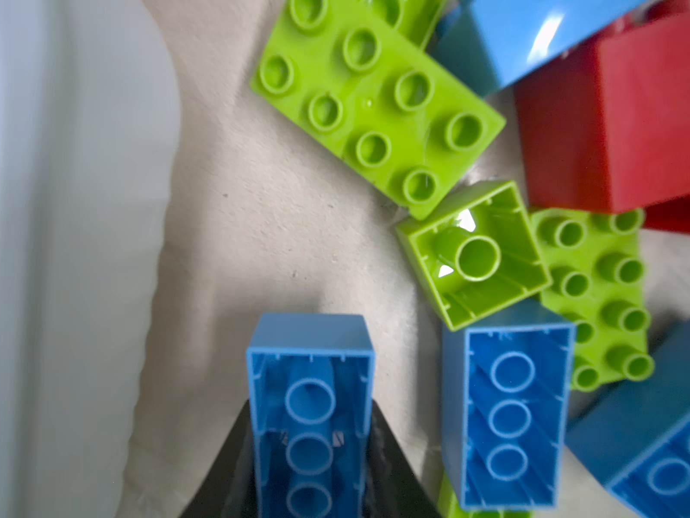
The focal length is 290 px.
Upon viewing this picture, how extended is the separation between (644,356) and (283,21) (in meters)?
0.15

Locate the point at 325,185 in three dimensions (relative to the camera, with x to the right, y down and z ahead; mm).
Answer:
(-8, -25, 103)

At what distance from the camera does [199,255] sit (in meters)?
0.11

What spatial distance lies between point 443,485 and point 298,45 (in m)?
0.16

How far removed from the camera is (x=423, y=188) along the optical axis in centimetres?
8.3

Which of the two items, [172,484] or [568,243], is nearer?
[568,243]

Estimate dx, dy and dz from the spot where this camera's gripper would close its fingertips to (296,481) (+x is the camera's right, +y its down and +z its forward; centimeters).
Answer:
(-0.2, 0.7, -1.7)

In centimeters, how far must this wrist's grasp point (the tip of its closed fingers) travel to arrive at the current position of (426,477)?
7.2

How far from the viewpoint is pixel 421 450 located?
0.426ft

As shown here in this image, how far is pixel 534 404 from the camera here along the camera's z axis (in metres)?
0.10

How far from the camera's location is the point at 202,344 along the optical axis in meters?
0.12

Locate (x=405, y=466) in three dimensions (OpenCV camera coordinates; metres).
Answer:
(0.013, 0.043, 0.068)

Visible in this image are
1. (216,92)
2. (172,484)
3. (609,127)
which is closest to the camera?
(609,127)

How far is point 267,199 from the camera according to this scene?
10.3 centimetres

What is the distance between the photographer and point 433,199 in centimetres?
8.1

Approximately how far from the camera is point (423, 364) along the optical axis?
0.395 ft

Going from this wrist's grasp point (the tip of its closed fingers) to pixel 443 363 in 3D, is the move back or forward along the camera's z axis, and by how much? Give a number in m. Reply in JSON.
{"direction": "forward", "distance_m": 0.019}

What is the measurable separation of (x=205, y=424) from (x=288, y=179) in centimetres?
10.6

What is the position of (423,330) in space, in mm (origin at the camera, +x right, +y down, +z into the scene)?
(30, 26, 117)

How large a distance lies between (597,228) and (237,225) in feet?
0.40

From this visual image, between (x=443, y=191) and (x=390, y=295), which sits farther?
(x=390, y=295)

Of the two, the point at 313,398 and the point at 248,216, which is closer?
the point at 313,398

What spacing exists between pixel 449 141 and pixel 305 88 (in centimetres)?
4.0

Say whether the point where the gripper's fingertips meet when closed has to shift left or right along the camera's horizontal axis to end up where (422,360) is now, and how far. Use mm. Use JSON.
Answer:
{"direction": "right", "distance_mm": 41}

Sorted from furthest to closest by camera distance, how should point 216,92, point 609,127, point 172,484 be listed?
1. point 172,484
2. point 216,92
3. point 609,127

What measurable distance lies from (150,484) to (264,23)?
187 millimetres

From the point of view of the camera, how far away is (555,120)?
8.7 cm
